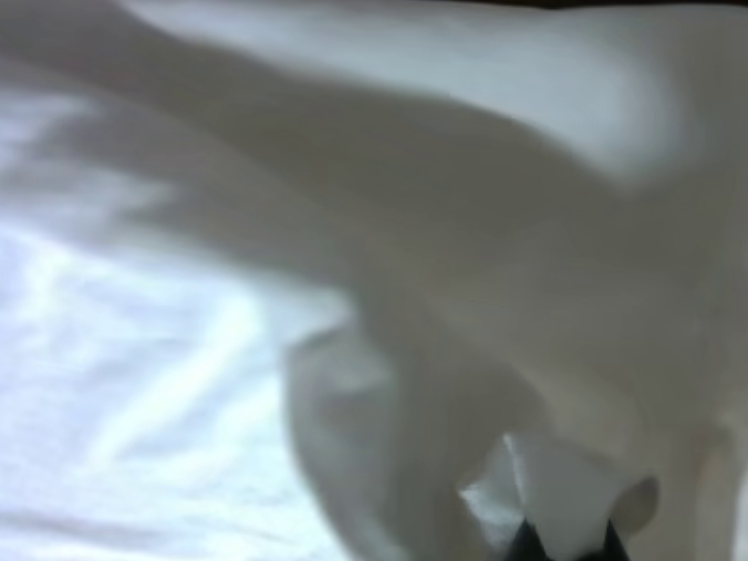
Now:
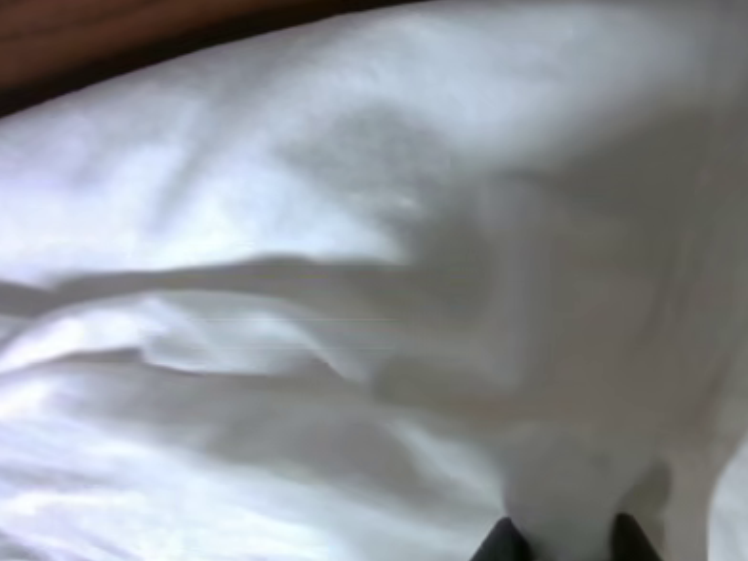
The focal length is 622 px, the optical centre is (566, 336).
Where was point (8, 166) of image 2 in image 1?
out of view
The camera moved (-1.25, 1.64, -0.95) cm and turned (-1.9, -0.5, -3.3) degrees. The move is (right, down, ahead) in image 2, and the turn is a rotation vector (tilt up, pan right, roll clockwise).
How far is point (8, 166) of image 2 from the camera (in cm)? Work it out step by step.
Same point in image 1: out of view, so can't triangulate
Estimated depth ≈ 16.0 cm
